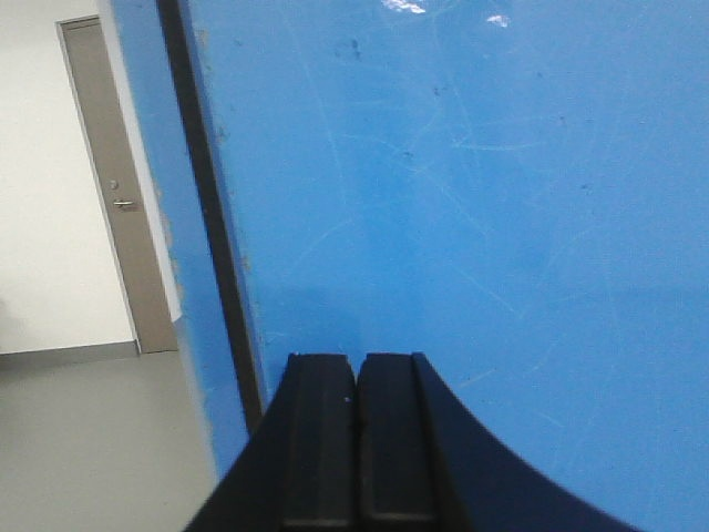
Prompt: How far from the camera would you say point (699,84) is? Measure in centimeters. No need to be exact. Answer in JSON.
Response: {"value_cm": 17}

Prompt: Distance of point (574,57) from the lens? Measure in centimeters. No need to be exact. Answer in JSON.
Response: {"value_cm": 17}

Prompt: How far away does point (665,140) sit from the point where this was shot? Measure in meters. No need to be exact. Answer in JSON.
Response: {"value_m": 0.18}

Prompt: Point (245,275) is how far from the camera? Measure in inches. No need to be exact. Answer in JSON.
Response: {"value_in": 7}

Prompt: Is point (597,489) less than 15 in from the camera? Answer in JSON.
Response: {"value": true}

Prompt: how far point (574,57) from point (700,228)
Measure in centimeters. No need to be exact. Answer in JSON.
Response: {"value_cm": 8}

